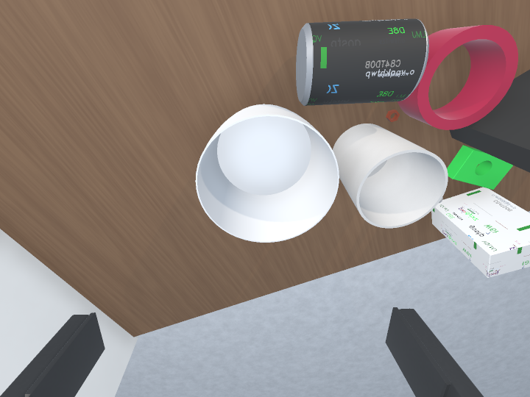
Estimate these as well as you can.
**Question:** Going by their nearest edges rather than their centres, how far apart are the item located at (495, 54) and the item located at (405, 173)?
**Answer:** 2.8 cm

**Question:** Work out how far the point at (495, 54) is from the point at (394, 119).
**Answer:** 10.6 cm

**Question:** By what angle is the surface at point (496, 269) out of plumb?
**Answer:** 90°

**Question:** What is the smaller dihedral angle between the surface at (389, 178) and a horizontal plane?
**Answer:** 88°

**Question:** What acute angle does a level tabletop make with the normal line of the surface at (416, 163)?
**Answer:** 2°

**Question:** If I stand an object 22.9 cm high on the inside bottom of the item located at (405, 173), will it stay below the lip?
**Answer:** No

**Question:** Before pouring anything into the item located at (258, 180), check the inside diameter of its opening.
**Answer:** 14.2 cm

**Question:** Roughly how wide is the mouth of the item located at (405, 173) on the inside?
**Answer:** 8.4 cm

